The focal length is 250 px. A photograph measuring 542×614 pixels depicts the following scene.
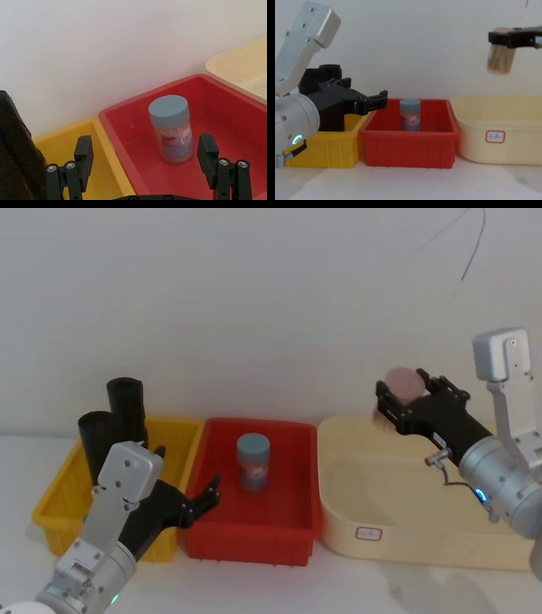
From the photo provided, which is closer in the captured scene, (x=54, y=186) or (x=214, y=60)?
(x=54, y=186)

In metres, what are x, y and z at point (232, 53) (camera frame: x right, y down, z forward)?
(0.180, -0.085, 0.456)

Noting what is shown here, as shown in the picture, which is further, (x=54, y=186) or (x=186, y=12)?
(x=186, y=12)

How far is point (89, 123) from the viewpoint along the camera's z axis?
1.195ft

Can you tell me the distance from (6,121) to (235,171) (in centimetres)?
21.9

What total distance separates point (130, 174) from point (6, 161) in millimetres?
116

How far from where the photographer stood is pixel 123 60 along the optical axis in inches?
15.86

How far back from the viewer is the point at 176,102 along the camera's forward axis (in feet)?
1.06

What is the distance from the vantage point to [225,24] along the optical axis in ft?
1.51

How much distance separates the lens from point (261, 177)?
28.7cm

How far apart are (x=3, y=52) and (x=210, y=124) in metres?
0.32

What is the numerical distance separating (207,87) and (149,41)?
120 mm

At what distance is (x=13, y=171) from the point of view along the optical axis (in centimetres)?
19.1

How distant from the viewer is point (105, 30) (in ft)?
1.23

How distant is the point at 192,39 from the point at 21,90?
0.29 m

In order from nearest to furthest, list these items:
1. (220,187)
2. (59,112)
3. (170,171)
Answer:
(220,187) < (170,171) < (59,112)

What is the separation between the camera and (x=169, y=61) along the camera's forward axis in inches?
17.26

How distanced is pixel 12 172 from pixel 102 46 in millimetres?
240

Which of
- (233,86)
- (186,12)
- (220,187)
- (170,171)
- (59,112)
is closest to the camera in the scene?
(220,187)

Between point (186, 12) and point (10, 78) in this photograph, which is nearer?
point (10, 78)

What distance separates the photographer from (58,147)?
35.8cm

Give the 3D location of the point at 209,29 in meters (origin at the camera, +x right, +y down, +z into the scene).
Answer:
(0.136, -0.127, 0.451)

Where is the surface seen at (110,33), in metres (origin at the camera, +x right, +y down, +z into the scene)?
(-0.035, -0.099, 0.381)
